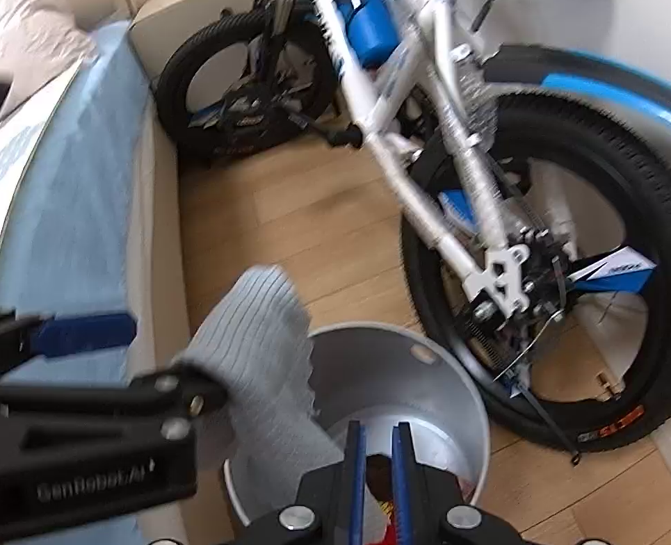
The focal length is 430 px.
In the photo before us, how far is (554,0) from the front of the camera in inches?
14.78

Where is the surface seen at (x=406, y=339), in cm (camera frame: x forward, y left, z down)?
(38.0, -6.4, 6.0)

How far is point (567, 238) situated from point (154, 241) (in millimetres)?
572

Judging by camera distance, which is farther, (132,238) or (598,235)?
(132,238)

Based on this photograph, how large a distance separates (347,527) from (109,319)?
6.32 inches

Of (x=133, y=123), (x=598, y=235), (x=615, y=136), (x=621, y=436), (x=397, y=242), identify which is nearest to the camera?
(x=615, y=136)

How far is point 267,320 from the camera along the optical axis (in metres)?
0.170

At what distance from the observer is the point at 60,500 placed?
7.0 centimetres

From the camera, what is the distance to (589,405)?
406 millimetres

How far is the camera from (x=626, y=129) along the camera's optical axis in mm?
300

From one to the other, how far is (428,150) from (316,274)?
0.367 meters

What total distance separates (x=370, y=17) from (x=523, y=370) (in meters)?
0.512

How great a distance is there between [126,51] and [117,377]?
0.759 meters

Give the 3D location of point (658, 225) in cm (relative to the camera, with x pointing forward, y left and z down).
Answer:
(28.8, -27.0, -5.0)

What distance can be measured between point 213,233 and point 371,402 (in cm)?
57.0

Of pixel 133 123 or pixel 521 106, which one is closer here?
pixel 521 106

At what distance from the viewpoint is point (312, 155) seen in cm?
104.8

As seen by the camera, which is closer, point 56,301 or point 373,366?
point 56,301

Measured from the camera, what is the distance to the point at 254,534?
6.9 centimetres

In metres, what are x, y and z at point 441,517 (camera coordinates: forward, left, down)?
(0.075, -0.021, 0.050)

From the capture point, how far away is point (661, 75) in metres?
0.286

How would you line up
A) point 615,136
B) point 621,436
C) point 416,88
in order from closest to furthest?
point 615,136 → point 621,436 → point 416,88

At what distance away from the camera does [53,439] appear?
0.244 ft
